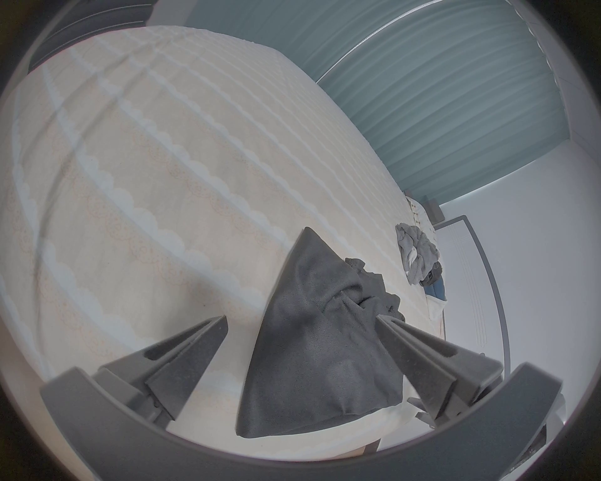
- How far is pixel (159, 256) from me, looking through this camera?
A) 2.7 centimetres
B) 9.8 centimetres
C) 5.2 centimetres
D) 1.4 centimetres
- B) 9.8 centimetres
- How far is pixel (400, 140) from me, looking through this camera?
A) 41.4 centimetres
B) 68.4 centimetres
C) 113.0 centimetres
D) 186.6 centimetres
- C) 113.0 centimetres
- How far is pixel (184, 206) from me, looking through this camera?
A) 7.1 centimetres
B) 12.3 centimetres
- B) 12.3 centimetres
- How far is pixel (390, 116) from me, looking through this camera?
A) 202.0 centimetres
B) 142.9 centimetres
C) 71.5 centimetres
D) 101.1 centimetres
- D) 101.1 centimetres
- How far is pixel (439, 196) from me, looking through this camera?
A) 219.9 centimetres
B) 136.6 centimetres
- B) 136.6 centimetres
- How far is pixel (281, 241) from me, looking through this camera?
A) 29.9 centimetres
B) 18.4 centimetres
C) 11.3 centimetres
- B) 18.4 centimetres
